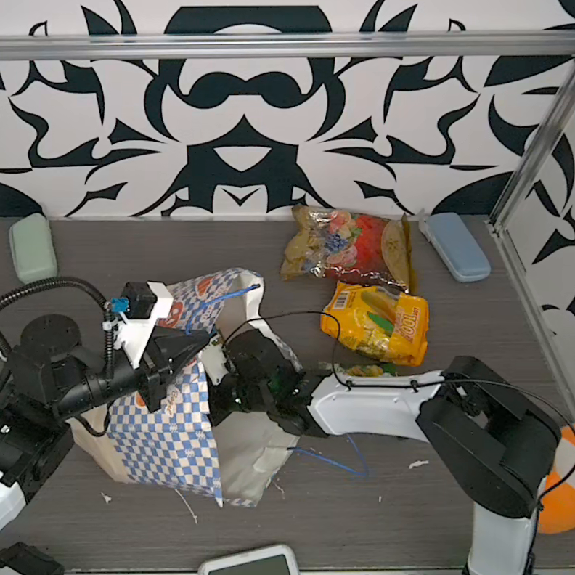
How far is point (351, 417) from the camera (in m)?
0.63
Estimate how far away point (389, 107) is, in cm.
107.9
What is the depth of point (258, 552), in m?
0.77
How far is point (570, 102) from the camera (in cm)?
102.1
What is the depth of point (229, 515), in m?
0.84
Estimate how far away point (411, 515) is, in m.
0.84
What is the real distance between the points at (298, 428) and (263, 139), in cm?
64.2
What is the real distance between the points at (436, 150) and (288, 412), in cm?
72.4
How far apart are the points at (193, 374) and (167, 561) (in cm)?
32.6
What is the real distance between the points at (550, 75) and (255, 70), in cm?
54.0
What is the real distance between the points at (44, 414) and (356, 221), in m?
0.79
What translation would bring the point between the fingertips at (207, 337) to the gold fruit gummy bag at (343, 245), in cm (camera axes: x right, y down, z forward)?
26.6, -13.7, 43.7
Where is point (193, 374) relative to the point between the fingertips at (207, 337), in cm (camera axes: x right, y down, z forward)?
-1.7, 4.3, -0.8
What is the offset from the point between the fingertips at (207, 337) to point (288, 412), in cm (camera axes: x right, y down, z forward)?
10.3, 9.8, 2.6
